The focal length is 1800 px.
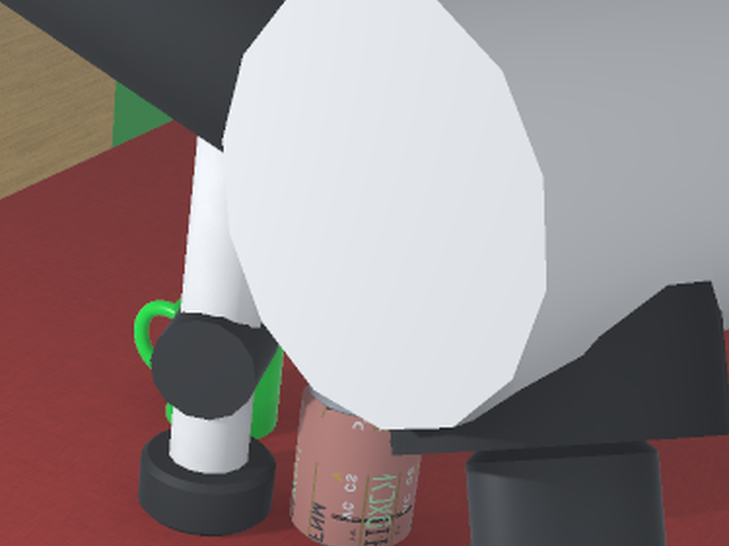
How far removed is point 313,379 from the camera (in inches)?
17.69

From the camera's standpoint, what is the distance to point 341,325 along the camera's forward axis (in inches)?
17.23

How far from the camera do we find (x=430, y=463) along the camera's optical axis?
3.823 ft

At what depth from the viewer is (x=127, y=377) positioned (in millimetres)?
1227

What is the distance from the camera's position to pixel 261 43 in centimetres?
43.9

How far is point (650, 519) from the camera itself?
0.437 m

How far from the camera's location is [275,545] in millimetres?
1052

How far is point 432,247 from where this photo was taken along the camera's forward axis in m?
0.409

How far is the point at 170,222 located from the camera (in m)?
1.495

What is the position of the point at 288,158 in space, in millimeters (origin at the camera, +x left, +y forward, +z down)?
(18, 440, -28)
